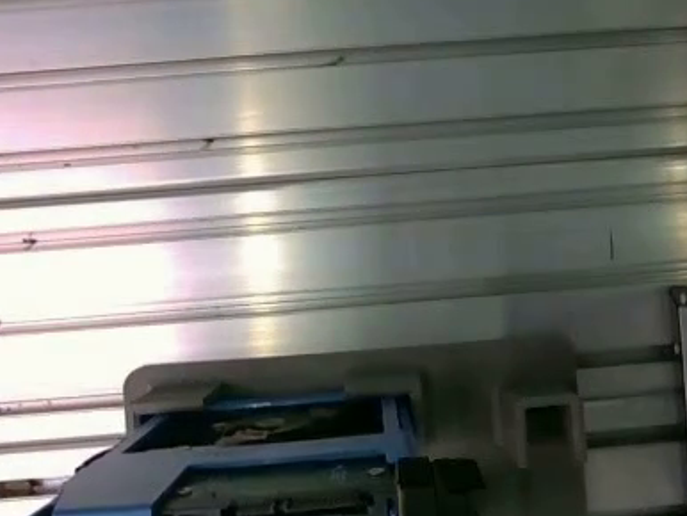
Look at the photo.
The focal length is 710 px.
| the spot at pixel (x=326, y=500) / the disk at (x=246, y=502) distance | 2.2 cm |
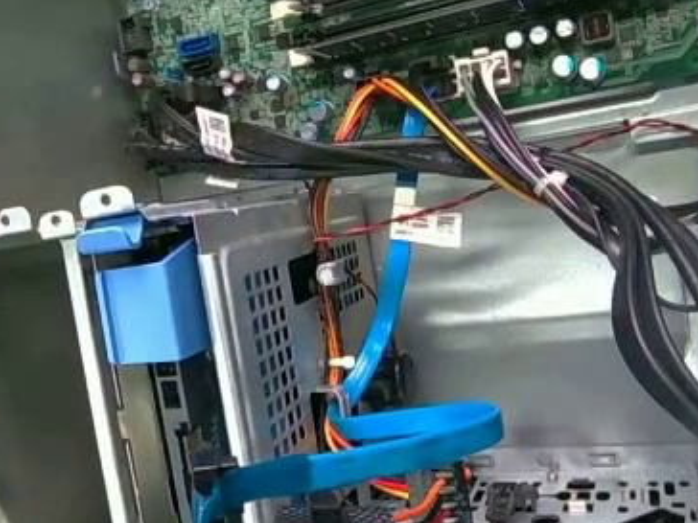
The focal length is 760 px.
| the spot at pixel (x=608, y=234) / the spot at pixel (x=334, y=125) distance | 12.9 cm |
